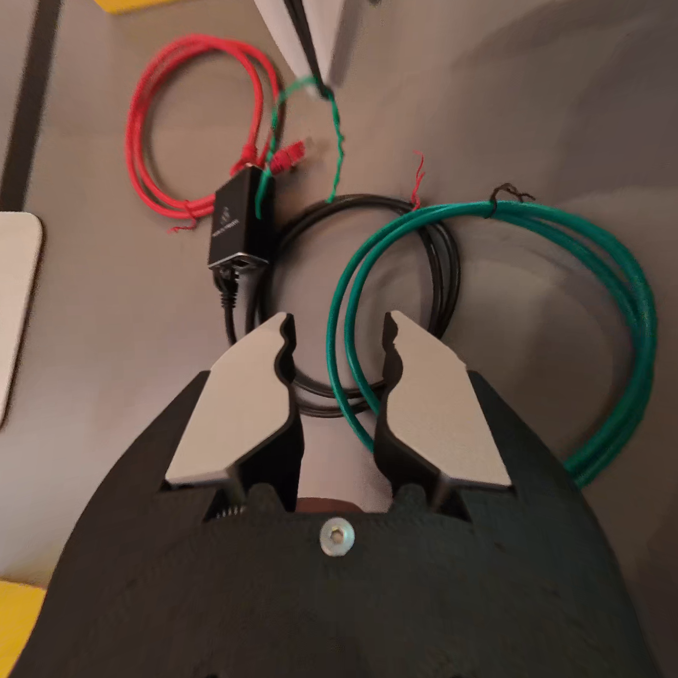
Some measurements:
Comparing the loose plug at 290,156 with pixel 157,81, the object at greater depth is pixel 157,81.
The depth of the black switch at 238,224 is 17.6 cm.
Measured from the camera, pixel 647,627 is 13.4 cm away.
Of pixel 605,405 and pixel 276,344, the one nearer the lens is pixel 276,344.
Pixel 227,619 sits 4.0 cm from the camera.
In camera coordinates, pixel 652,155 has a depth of 15.1 cm.
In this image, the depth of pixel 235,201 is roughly 18.1 cm.
